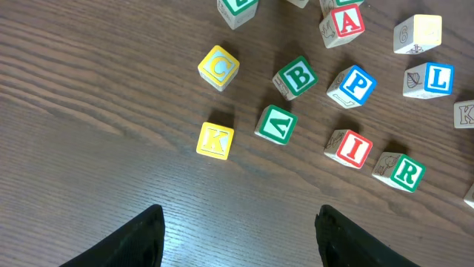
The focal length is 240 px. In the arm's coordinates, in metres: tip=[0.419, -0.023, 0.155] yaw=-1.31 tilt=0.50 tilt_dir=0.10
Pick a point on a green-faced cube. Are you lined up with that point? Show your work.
Green-faced cube: at (277, 122)
Spot straight below the gripper: (223, 171)
Error right in the picture ≈ 0.049 m
Error up in the picture ≈ 0.050 m
Picture right, in the arm's axes = (cos(yaw), sin(yaw)) = (cos(-1.31), sin(-1.31)) = (0.258, -0.966)
Picture up, in the arm's axes = (-sin(yaw), cos(yaw)) = (0.966, 0.258)
Move = error right × picture right + error up × picture up = 0.049 × (0.258, -0.966) + 0.050 × (0.966, 0.258) = (0.061, -0.034) m
Goal = tip + move = (0.419, -0.023) + (0.061, -0.034) = (0.480, -0.057) m
Distance to move = √(0.061² + (-0.034)²) = 0.070 m
Lined up (within 0.02 m)? 0.070 ≥ 0.02, so no
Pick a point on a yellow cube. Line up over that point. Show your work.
Yellow cube: at (216, 136)
Spot straight below the gripper: (223, 171)
Error right in the picture ≈ -0.009 m
Error up in the picture ≈ 0.037 m
Picture right, in the arm's axes = (cos(yaw), sin(yaw)) = (cos(-1.31), sin(-1.31)) = (0.258, -0.966)
Picture up, in the arm's axes = (-sin(yaw), cos(yaw)) = (0.966, 0.258)
Move = error right × picture right + error up × picture up = -0.009 × (0.258, -0.966) + 0.037 × (0.966, 0.258) = (0.033, 0.018) m
Goal = tip + move = (0.419, -0.023) + (0.033, 0.018) = (0.452, -0.005) m
Distance to move = √(0.033² + 0.018²) = 0.038 m
Lined up to begin with (within 0.02 m)? 0.038 ≥ 0.02, so no
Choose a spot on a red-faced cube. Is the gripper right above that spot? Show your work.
Red-faced cube: at (348, 147)
Spot straight below the gripper: (223, 171)
Error right in the picture ≈ 0.120 m
Error up in the picture ≈ 0.028 m
Picture right, in the arm's axes = (cos(yaw), sin(yaw)) = (cos(-1.31), sin(-1.31)) = (0.258, -0.966)
Picture up, in the arm's axes = (-sin(yaw), cos(yaw)) = (0.966, 0.258)
Move = error right × picture right + error up × picture up = 0.120 × (0.258, -0.966) + 0.028 × (0.966, 0.258) = (0.058, -0.109) m
Goal = tip + move = (0.419, -0.023) + (0.058, -0.109) = (0.477, -0.132) m
Distance to move = √(0.058² + (-0.109)²) = 0.123 m
Lined up (within 0.02 m)? 0.123 ≥ 0.02, so no
